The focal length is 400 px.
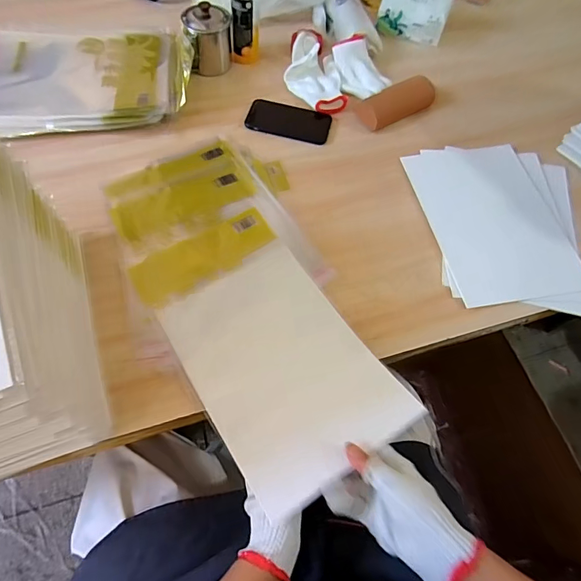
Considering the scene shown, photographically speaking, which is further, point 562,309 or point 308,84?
point 308,84

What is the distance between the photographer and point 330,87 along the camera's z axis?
28.99 inches

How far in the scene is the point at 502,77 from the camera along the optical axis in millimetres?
1065

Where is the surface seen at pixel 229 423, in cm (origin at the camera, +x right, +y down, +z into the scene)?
(-7.1, 15.3, 46.3)

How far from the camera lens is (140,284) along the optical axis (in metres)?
0.54

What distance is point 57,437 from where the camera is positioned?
346mm

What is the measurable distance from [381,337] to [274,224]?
0.23m

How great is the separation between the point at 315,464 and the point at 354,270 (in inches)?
10.87

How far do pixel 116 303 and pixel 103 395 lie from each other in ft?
0.40

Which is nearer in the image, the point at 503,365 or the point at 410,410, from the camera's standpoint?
the point at 410,410

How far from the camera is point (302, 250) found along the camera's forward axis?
59.2cm

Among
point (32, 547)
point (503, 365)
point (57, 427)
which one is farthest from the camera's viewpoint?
point (32, 547)

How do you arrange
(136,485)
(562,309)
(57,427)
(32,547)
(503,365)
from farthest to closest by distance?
1. (32,547)
2. (503,365)
3. (562,309)
4. (136,485)
5. (57,427)

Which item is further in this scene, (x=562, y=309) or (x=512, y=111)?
(x=512, y=111)

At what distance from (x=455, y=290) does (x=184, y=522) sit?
1.543 ft

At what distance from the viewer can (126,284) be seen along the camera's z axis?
0.54 m

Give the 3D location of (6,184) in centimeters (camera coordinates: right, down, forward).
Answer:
(-27.7, -10.4, 37.4)

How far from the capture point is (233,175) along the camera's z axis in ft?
2.06

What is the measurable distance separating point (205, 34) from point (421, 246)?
53.8 cm

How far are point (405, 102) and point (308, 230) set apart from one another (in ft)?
1.08

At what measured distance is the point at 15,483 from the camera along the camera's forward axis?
42.85 inches

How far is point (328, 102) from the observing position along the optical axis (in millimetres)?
699

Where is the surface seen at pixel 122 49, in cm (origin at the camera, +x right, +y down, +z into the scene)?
(-31.3, -44.8, 70.8)
